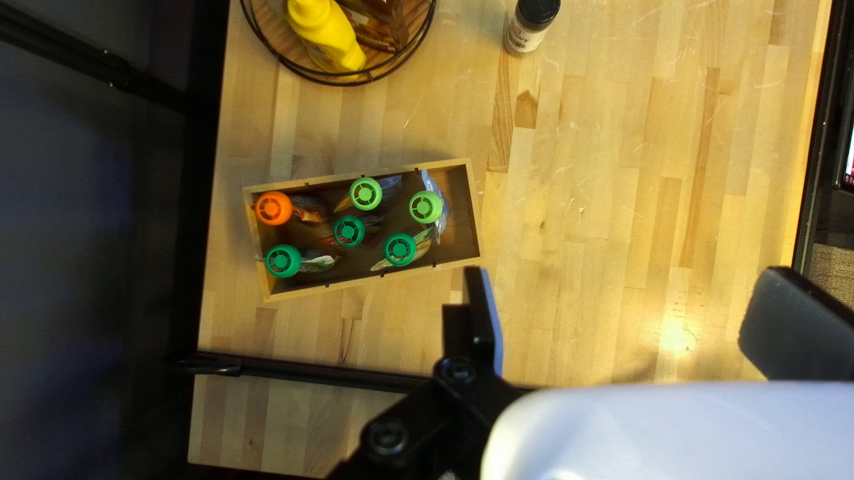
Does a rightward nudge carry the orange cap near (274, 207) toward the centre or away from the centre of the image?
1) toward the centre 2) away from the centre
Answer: 1)
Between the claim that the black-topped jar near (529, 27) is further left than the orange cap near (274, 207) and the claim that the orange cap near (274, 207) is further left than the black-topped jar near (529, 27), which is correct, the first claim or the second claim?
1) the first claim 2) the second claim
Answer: 2)
